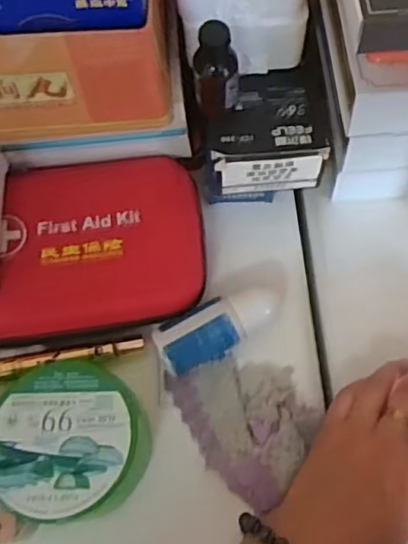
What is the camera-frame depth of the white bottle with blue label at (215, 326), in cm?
45.3
